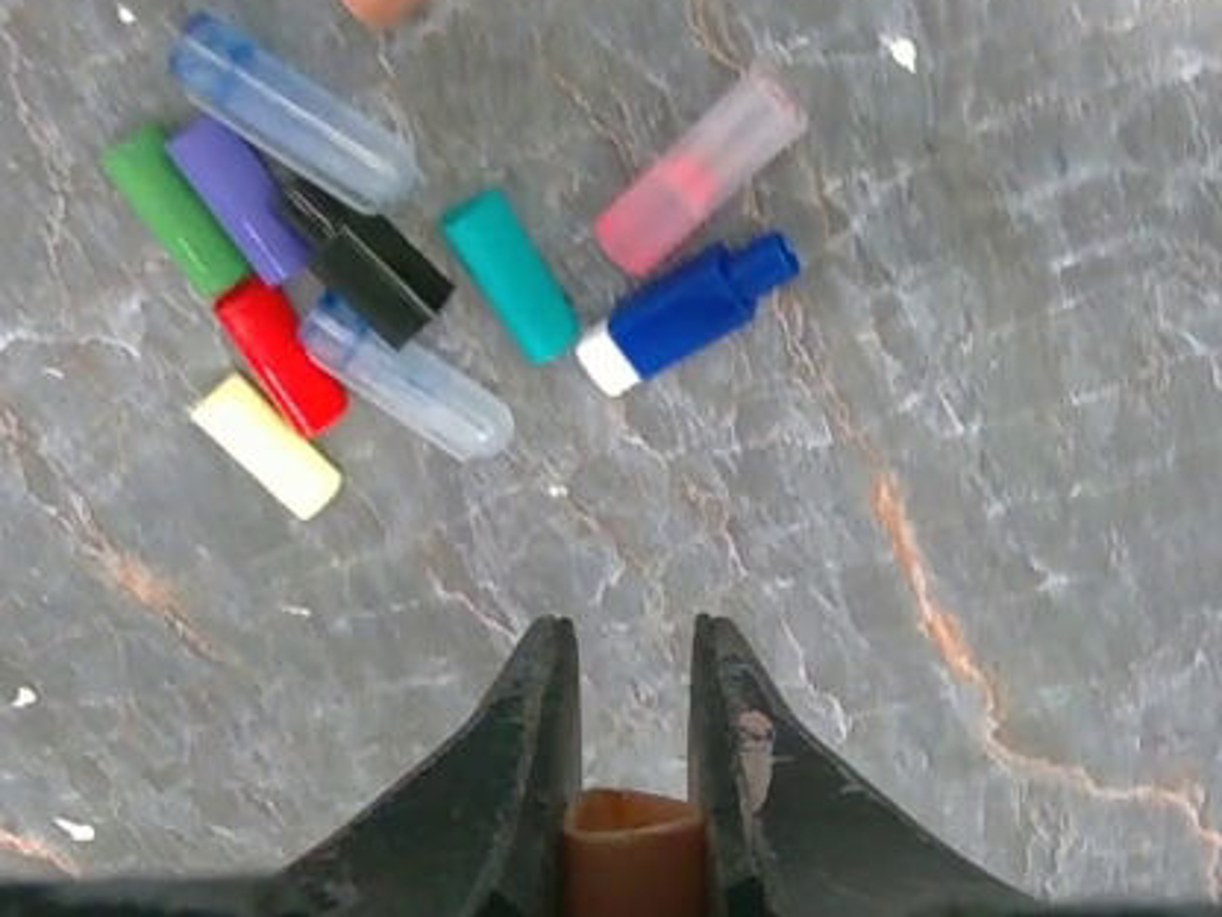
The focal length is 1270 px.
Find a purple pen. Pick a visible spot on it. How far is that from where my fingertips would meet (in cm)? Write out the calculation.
Where the fingertips would meet: pixel (637, 636), depth ≈ 14.9 cm
Purple pen: pixel (215, 157), depth ≈ 21.9 cm
Ahead = object depth - fingertip depth = 21.9 - 14.9 = 7.0 cm
Right of the fingertips ≈ -7.4 cm
Down from the fingertips ≈ -7.4 cm
Straight-line distance = sqrt(ahead^2 + right^2 + down^2) = sqrt(7.0^2 + (-7.4)^2 + (-7.4)^2) = 12.6 cm
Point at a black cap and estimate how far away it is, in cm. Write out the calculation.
Pixel: (371, 265)
Edge pixels: (286, 185), (428, 321)
Size in the image = sqrt((428 - 286)^2 + (321 - 185)^2) = 197 px
True size ≈ 3.4 cm
Distance from the camera = focal length * true size / size in the image = 1270 * 3.4 / 197 = 21.9 cm
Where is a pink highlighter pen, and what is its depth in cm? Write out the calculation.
Pixel: (750, 121)
Edge pixels: (611, 259), (785, 92)
Size in the image = sqrt((785 - 611)^2 + (259 - 92)^2) = 241 px
True size ≈ 3.9 cm
Distance from the camera = focal length * true size / size in the image = 1270 * 3.9 / 241 = 20.6 cm
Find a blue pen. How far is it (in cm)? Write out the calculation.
Pixel: (691, 310)
Edge pixels: (582, 367), (790, 251)
Size in the image = sqrt((790 - 582)^2 + (367 - 251)^2) = 238 px
True size ≈ 4.2 cm
Distance from the camera = focal length * true size / size in the image = 1270 * 4.2 / 238 = 22.4 cm
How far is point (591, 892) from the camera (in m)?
0.099
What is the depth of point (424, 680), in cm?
29.0
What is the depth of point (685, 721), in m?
0.284
